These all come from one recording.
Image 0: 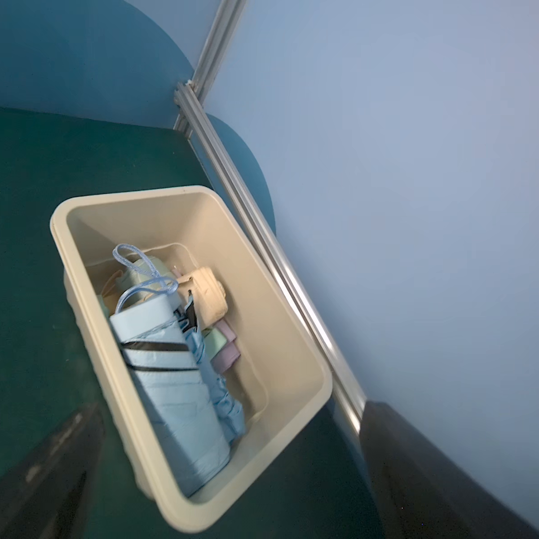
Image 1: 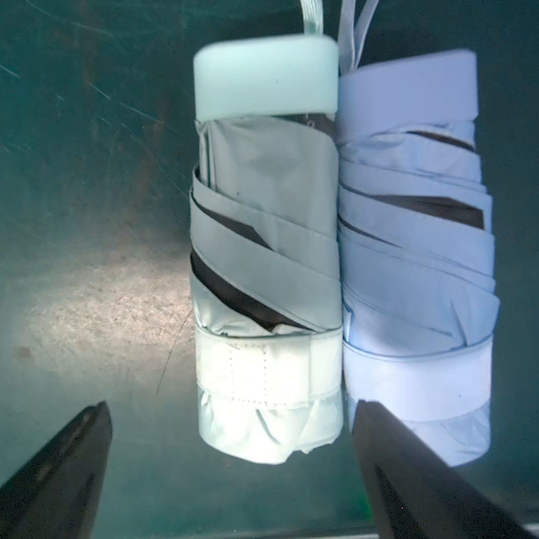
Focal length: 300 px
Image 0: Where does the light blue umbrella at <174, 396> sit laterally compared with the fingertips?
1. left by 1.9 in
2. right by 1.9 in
1. left by 1.9 in
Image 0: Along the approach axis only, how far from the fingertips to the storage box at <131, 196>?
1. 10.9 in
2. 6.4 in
1. 10.9 in
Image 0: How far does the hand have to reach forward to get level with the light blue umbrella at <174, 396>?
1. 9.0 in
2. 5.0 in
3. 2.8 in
2. 5.0 in
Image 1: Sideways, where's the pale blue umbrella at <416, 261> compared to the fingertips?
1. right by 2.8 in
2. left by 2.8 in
1. right by 2.8 in
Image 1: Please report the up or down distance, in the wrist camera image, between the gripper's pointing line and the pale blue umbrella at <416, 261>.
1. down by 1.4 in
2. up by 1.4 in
2. up by 1.4 in
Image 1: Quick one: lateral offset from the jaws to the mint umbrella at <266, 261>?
right by 0.5 in
